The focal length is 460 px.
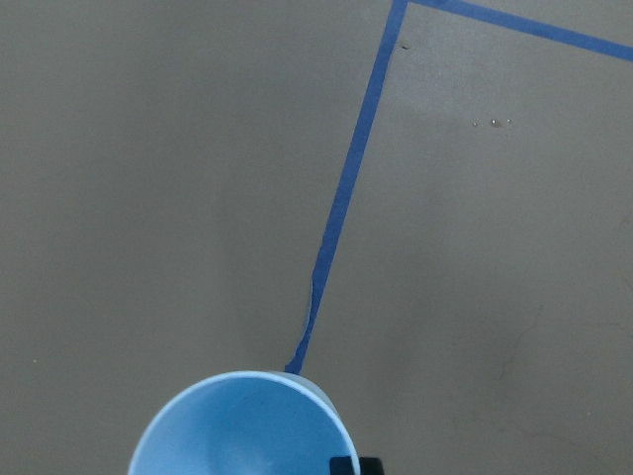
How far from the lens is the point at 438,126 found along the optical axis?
0.30m

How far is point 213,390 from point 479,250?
182 mm

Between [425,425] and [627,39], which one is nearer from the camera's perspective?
[425,425]

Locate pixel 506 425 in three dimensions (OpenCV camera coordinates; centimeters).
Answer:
(11.5, 11.5, 27.6)

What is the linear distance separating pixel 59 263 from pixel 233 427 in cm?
15.9

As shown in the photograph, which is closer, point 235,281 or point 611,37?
point 235,281

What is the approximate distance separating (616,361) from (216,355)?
247mm

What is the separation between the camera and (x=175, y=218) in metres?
0.29

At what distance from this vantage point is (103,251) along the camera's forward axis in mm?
285

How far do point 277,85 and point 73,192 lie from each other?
14.7cm

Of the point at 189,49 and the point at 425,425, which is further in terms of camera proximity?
the point at 189,49

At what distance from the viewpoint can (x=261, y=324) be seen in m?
0.28

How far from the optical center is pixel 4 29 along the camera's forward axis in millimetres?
300

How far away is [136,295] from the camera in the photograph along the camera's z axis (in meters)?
0.28

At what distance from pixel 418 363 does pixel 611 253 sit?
14.2cm

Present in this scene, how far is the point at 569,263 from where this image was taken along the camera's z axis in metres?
0.29

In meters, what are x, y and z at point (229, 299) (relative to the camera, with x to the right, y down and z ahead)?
(-0.054, 0.039, 0.282)

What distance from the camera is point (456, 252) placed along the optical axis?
28.8 centimetres

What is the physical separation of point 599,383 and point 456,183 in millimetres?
151

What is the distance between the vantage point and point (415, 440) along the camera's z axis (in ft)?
0.90

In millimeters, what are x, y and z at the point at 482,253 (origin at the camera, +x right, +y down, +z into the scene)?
(104, 11, 288)
